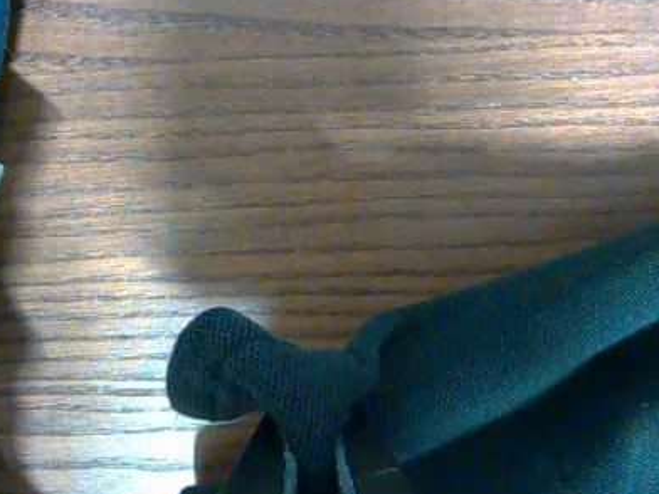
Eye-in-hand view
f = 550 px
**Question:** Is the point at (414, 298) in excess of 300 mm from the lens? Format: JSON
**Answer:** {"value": false}

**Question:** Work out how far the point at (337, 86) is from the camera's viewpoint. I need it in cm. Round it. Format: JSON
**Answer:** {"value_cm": 14}

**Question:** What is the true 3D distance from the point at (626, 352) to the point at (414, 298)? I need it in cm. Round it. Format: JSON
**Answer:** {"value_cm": 6}

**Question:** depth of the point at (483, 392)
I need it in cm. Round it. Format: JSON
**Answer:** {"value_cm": 13}

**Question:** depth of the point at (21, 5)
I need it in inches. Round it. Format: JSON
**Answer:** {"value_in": 5}

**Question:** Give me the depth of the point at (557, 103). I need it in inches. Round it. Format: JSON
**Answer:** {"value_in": 6}

